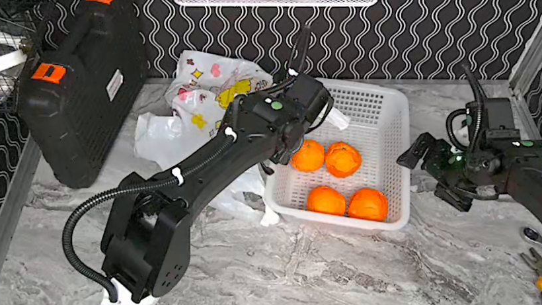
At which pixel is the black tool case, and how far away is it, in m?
(77, 102), 0.898 m
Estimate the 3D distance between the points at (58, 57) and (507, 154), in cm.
74.6
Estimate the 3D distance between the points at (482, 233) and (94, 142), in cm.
79.4
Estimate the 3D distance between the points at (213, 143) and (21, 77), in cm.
35.1
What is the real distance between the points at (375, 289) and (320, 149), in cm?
29.5
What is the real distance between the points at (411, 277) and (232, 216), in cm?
35.6
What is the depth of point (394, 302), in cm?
88.6
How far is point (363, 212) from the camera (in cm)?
94.0
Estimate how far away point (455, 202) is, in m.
0.839
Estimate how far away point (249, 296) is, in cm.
89.6
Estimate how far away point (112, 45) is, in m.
0.983
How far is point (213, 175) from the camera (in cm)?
58.7
